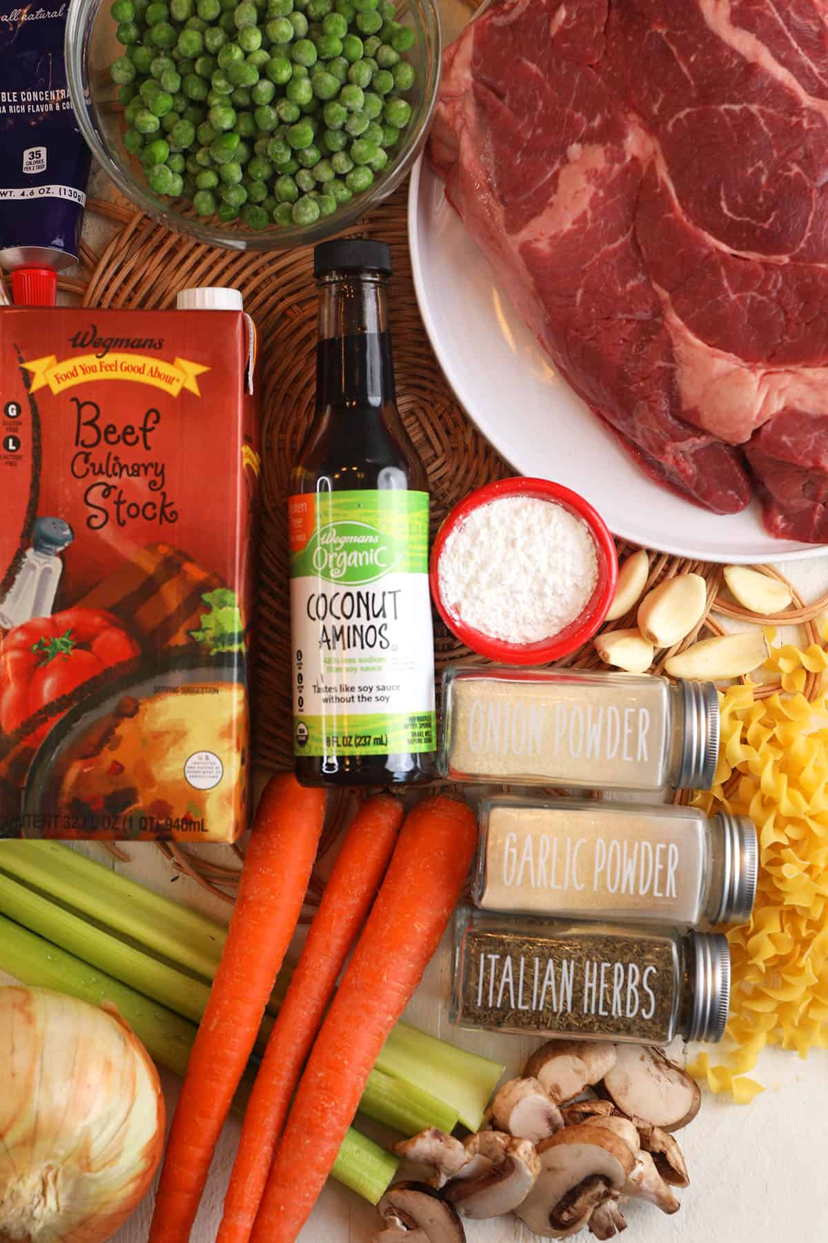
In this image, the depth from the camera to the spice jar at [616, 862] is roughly 58.3 centimetres.
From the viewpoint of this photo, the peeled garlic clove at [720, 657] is 62.2 centimetres away.
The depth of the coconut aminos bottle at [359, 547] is 56.2 centimetres.
